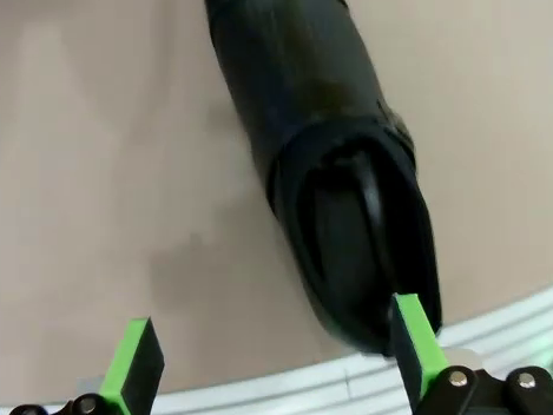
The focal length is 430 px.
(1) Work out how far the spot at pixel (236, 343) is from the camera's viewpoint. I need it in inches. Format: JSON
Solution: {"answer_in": 11.3}
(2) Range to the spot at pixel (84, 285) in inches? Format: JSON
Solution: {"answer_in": 10.7}
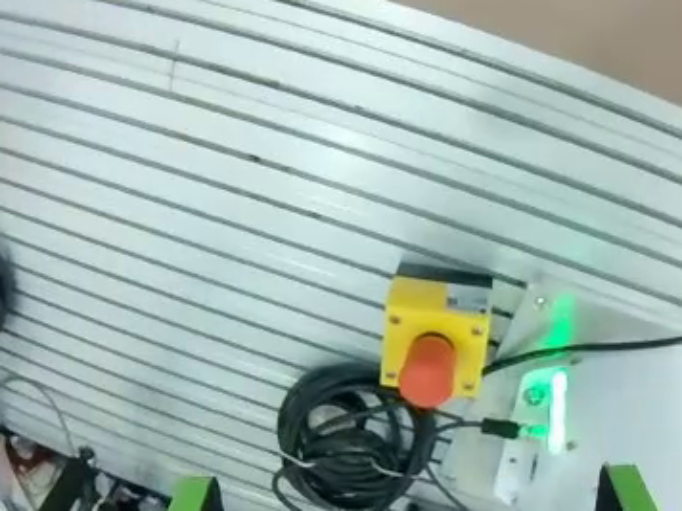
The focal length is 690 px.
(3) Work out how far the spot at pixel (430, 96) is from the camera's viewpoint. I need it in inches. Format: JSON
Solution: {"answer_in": 17.7}
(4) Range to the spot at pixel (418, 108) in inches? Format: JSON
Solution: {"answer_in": 17.9}
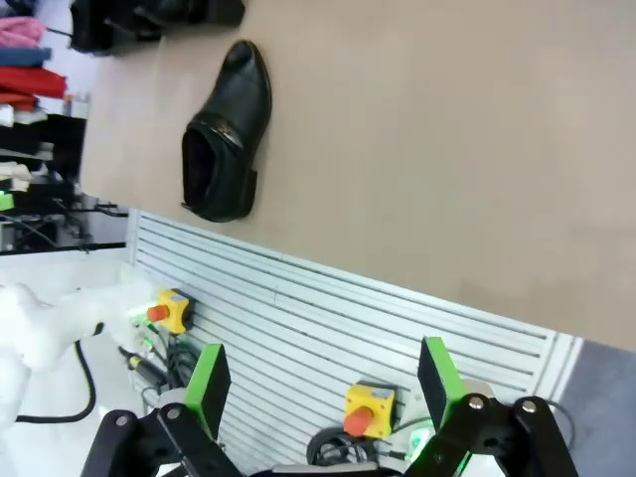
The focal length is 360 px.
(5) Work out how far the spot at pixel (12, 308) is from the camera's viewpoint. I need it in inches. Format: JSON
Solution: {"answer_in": 21.0}
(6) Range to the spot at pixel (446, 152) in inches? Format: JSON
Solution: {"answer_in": 14.9}
